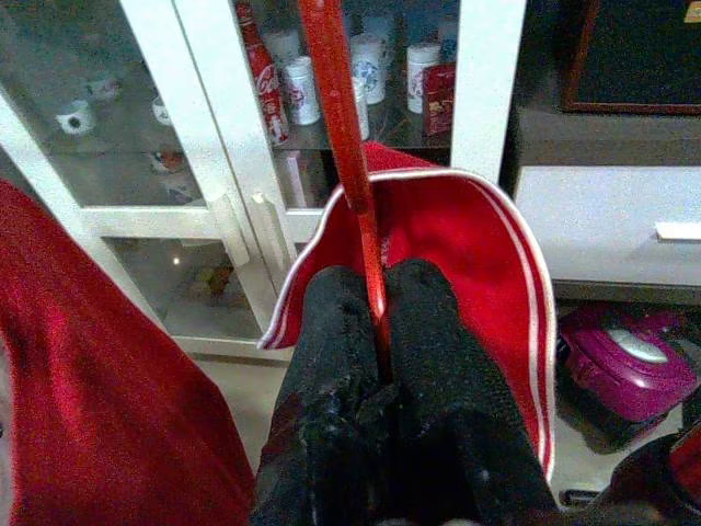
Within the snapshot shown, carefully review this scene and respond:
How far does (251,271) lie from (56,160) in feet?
1.196

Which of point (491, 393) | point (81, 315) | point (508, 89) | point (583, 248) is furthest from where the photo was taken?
point (583, 248)

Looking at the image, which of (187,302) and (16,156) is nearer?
(16,156)

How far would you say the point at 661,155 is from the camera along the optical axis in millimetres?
499

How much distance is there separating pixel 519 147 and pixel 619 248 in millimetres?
207

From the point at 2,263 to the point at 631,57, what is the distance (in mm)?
570

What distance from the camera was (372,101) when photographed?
679 mm

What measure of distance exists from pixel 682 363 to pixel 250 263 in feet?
2.417

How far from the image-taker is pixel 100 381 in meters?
0.202

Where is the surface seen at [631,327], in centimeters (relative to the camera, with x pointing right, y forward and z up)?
(49.0, 77.1, -12.1)

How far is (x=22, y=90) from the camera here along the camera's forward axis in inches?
26.26

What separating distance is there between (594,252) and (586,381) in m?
0.289

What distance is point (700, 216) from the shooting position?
53.5 cm

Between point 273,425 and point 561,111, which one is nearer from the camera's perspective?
point 273,425

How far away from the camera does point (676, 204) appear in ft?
1.748

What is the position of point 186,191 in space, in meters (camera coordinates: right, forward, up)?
(-0.273, 0.737, 0.111)

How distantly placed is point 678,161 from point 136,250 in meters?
0.900

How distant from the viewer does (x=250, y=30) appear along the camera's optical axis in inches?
20.36

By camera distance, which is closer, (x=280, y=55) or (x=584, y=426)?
(x=280, y=55)

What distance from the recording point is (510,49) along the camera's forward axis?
1.444 feet

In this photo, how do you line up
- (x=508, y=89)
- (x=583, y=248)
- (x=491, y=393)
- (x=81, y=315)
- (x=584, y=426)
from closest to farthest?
(x=491, y=393), (x=81, y=315), (x=508, y=89), (x=583, y=248), (x=584, y=426)

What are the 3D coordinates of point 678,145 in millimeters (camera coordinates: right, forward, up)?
(363, 490, 125)

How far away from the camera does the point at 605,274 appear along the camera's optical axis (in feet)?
2.136
